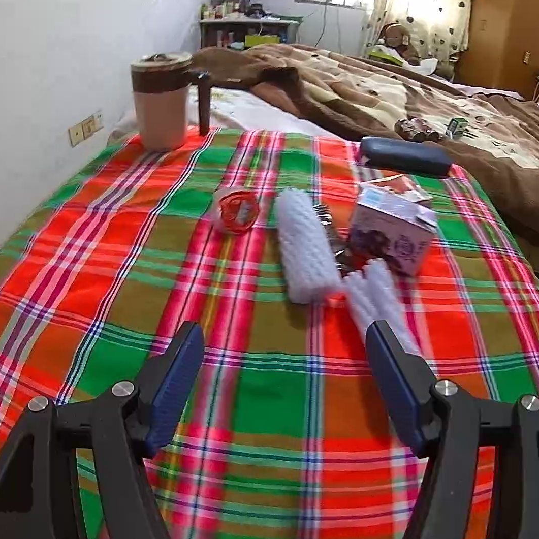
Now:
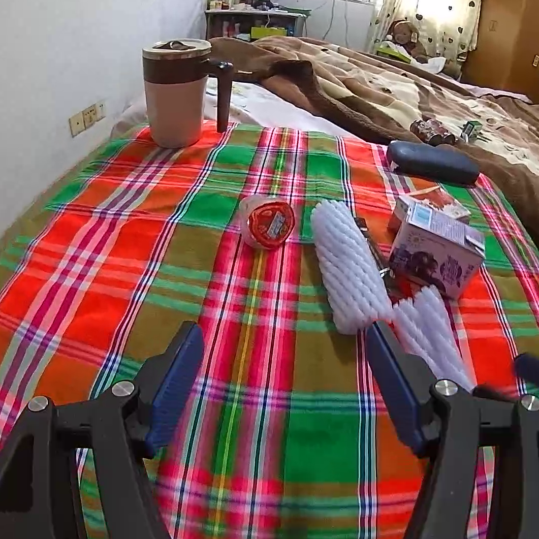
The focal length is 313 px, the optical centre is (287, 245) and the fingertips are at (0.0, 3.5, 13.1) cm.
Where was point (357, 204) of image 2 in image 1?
[324, 195]
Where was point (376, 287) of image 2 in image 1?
[324, 260]
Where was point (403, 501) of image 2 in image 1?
[349, 459]
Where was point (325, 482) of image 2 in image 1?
[272, 432]
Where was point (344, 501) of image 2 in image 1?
[288, 451]
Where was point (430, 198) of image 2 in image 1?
[392, 185]
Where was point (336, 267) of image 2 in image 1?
[292, 245]
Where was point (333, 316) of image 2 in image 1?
[287, 287]
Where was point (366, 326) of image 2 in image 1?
[314, 295]
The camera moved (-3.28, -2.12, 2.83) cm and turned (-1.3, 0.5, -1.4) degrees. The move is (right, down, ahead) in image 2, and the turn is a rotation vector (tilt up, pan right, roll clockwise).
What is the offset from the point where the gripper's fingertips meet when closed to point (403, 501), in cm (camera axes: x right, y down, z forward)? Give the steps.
In image 1: (349, 459)
Lens distortion: too large to triangulate
Depth by eye ≈ 12.0 cm
Right of the camera ≈ 6.4 cm
Down from the camera ≈ 14.1 cm
From the fingertips = (right, down, depth) - fingertips = (6.4, 14.1, 12.0) - (0.0, 3.5, 13.1) = (6.4, 10.6, -1.1) cm
Would the fingertips close on that exact spot? no
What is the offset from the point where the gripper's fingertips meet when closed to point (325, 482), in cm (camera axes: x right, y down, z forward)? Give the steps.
In image 1: (272, 432)
Lens distortion: too large to triangulate
Depth by eye ≈ 13.0 cm
Right of the camera ≈ 2.0 cm
Down from the camera ≈ 12.6 cm
From the fingertips = (right, down, depth) - fingertips = (2.0, 12.6, 13.0) - (0.0, 3.5, 13.1) = (2.0, 9.1, -0.1) cm
Would the fingertips close on that exact spot? no
